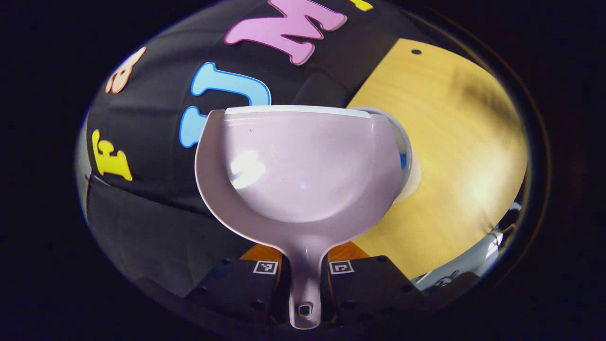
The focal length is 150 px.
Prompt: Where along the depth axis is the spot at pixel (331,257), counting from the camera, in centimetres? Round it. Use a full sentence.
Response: The distance from the camera to the spot at pixel (331,257) is 8 centimetres.

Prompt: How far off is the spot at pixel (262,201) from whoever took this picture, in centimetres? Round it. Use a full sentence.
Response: Measured from the camera, the spot at pixel (262,201) is 13 centimetres away.

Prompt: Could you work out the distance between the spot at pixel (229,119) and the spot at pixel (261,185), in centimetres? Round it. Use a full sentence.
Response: Taking depth into account, the spot at pixel (229,119) and the spot at pixel (261,185) are 8 centimetres apart.

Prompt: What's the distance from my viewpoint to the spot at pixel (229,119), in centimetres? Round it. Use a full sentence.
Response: From the viewpoint of this photo, the spot at pixel (229,119) is 13 centimetres away.

